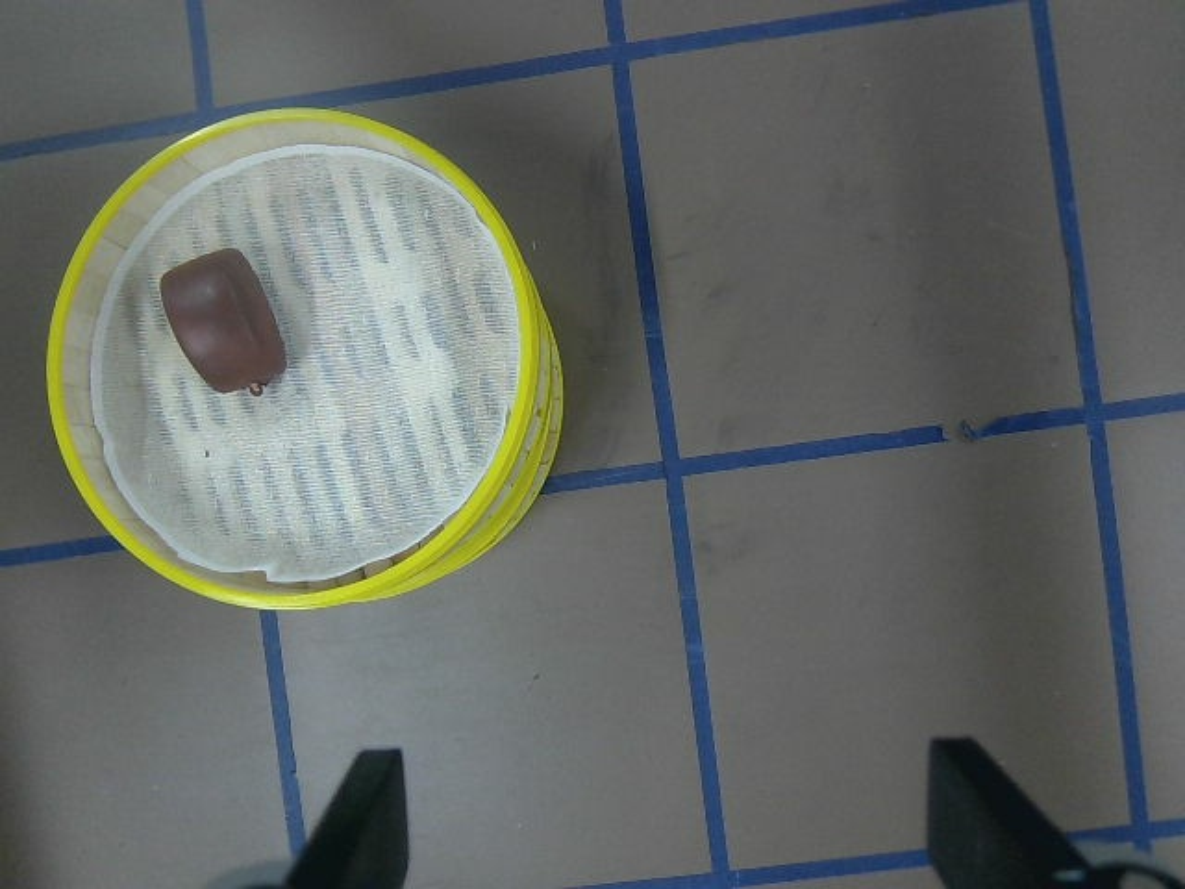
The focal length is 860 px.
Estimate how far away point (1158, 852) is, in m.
0.481
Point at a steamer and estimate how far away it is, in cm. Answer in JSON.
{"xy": [352, 425], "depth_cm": 40.6}
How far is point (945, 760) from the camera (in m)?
0.139
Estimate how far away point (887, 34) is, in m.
0.479
